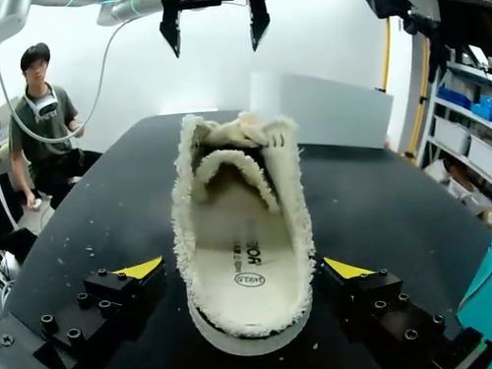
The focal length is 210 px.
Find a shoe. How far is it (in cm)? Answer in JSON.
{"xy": [249, 172], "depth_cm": 14.5}
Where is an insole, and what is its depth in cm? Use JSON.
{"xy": [245, 266], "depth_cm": 11.9}
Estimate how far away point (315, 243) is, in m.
0.176
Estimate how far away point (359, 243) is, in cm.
17.3
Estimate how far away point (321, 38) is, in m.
1.246
